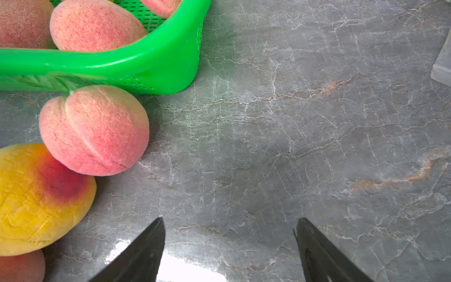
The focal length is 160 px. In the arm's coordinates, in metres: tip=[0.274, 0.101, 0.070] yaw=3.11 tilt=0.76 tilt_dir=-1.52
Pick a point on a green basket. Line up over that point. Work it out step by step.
Green basket: at (154, 66)
Going straight down, the gripper lands at: (234, 213)
Gap right in the picture ≈ -0.044 m
Gap up in the picture ≈ 0.089 m
Picture right, in the arm's axes = (cos(yaw), sin(yaw)) = (cos(3.11), sin(3.11)) = (-1.000, 0.032)
Picture up, in the arm's axes = (-sin(yaw), cos(yaw)) = (-0.032, -1.000)
Move = gap right · picture right + gap up · picture up = -0.044 · (-1.000, 0.032) + 0.089 · (-0.032, -1.000) = (0.041, -0.090) m
Target = tip + move = (0.274, 0.101) + (0.041, -0.090) = (0.315, 0.011) m
Length of the move = √(0.041² + (-0.090)²) = 0.099 m
Already lined up (within 0.02 m)? 0.099 ≥ 0.02, so no
